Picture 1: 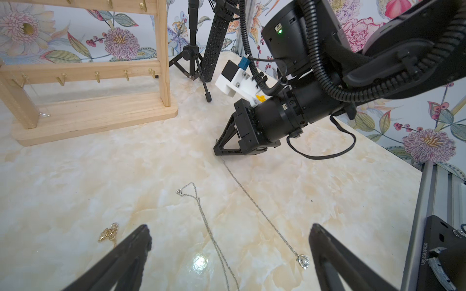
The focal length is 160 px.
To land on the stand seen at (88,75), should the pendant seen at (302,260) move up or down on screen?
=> up
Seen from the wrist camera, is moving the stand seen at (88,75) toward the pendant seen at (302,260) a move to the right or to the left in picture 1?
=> right
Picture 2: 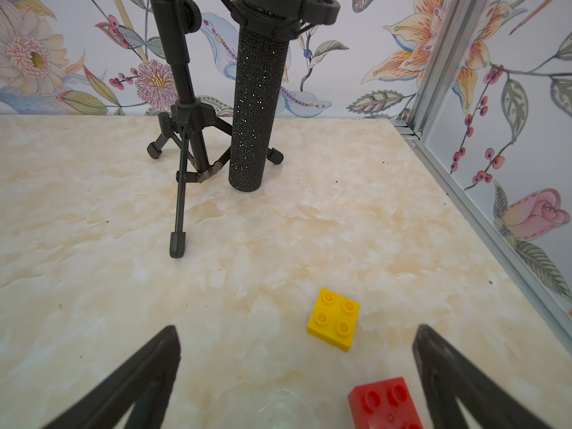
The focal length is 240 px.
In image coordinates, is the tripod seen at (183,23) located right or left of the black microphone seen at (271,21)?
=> left
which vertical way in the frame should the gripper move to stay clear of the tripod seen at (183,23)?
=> down
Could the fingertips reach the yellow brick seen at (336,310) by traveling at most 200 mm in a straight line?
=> yes
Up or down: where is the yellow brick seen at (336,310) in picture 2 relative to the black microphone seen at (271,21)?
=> down
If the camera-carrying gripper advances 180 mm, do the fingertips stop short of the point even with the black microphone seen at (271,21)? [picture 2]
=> no
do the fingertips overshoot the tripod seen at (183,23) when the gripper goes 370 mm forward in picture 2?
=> yes
